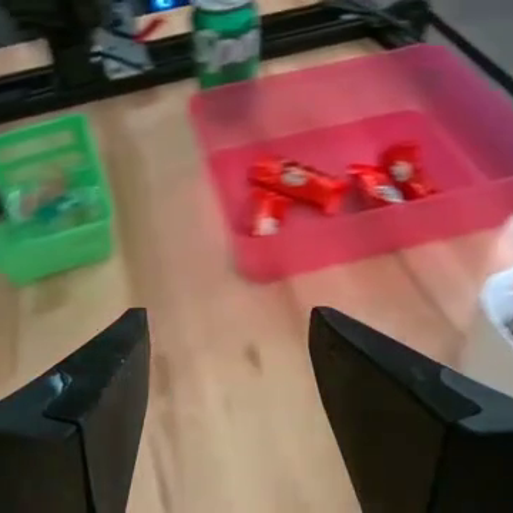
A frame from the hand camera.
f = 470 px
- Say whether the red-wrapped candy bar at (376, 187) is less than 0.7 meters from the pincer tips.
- Yes
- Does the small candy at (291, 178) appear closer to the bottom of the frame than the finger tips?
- No.
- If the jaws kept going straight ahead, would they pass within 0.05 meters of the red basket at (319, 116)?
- No
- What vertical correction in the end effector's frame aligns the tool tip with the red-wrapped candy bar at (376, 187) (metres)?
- Move 0.031 meters down.
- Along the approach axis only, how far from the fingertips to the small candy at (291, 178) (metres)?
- 0.316 meters in the pointing direction.
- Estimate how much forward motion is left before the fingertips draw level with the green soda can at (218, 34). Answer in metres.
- Approximately 0.365 meters.
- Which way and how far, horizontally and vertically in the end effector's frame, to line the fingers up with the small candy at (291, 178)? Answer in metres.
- Shift 0.072 meters to the right and 0.028 meters down.
